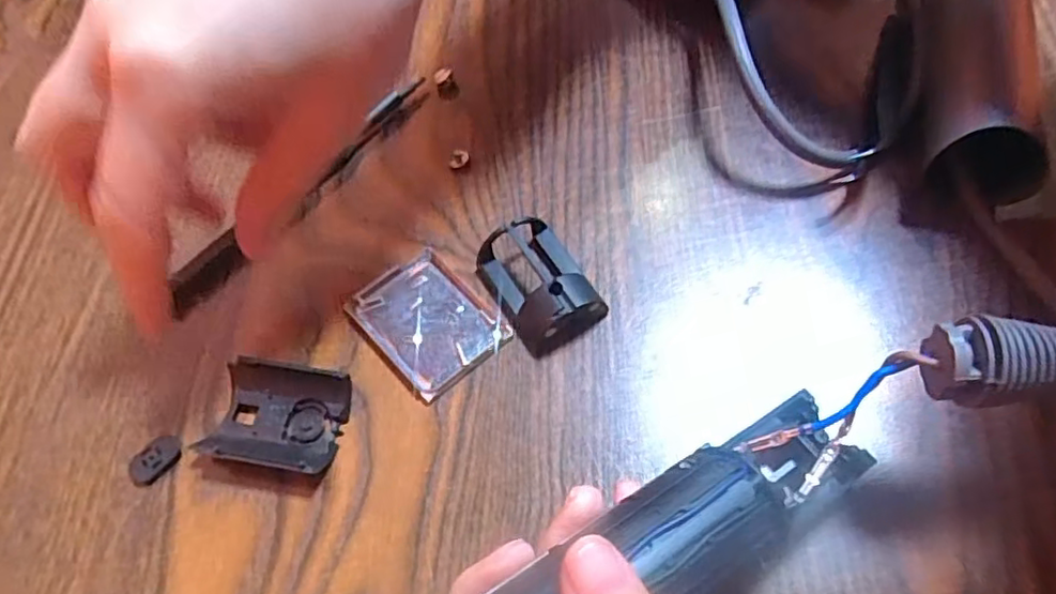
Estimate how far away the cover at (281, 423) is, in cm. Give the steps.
Opposite edges: (191, 445), (327, 470)
Real span: about 4.5 cm
Span in the image = sqrt((327 - 191)^2 + (470 - 445)^2) = 138 px
Focal length: about 690 px
Distance = focal length * real span / span in the image = 690 * 4.5 / 138 = 22.5 cm
